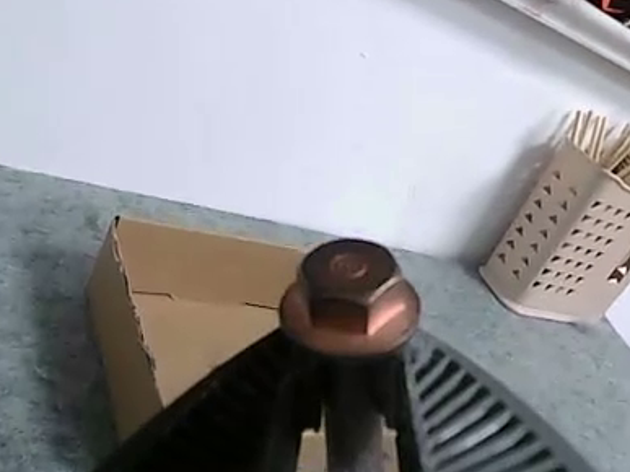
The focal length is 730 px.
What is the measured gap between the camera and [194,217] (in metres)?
0.546

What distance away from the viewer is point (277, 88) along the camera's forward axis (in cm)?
52.5

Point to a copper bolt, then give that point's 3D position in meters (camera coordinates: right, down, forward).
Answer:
[347,318], at (0.005, 0.012, 0.111)

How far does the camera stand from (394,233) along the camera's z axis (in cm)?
65.3

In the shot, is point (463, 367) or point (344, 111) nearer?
point (463, 367)

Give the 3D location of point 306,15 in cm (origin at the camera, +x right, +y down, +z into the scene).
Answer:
(-0.5, -15.1, 49.9)

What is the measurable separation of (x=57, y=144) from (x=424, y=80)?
0.269m

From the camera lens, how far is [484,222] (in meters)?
0.685

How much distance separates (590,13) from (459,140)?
0.143 m

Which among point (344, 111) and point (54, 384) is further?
point (344, 111)

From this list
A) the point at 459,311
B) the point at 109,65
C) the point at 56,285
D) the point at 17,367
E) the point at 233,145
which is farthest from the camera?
the point at 459,311

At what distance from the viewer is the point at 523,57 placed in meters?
0.585

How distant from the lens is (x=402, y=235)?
65.8 centimetres

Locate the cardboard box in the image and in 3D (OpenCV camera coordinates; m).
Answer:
(166,318), at (-0.085, 0.047, 0.434)

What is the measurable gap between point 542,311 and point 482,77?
0.231 metres

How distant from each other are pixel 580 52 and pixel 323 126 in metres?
0.233

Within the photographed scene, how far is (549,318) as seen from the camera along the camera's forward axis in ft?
2.227

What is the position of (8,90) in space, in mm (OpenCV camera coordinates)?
(-186, -89, 464)

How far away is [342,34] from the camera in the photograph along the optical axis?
0.517m
